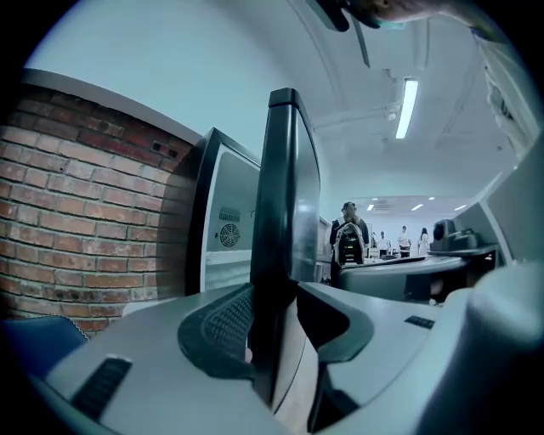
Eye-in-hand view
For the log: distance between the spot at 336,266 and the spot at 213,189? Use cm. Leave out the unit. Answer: 144
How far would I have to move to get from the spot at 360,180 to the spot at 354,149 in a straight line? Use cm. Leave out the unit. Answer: 78
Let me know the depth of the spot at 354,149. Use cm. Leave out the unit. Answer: 235
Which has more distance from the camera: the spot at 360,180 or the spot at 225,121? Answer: spot at 360,180
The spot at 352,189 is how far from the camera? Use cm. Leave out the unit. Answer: 280
